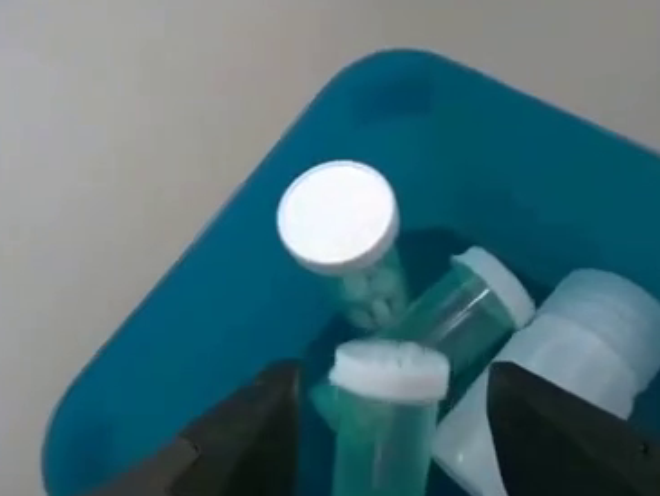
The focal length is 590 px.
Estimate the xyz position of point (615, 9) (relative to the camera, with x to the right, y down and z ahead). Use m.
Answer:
(0.122, -0.101, 0.251)

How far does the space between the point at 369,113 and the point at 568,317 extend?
75mm

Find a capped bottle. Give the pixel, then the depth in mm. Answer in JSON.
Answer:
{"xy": [382, 448], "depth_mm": 130}

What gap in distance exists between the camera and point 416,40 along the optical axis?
25.2 cm

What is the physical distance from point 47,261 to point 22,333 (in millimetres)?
28

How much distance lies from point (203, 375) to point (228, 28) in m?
0.166

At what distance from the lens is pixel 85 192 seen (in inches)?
9.03

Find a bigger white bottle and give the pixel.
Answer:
(577,339)

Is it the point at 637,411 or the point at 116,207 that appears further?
the point at 116,207

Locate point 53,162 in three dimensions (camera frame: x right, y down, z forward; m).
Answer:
(-0.110, -0.034, 0.237)

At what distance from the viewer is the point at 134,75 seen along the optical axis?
0.254m

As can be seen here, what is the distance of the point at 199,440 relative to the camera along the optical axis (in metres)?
0.072

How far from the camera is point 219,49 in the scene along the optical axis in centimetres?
25.7

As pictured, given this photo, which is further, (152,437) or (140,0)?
(140,0)

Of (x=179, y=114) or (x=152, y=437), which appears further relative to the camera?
(x=179, y=114)

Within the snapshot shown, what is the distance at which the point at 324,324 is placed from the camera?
7.20 inches

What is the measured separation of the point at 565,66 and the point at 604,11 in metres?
0.036

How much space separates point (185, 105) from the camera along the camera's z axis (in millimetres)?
245

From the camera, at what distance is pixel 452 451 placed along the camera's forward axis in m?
0.141
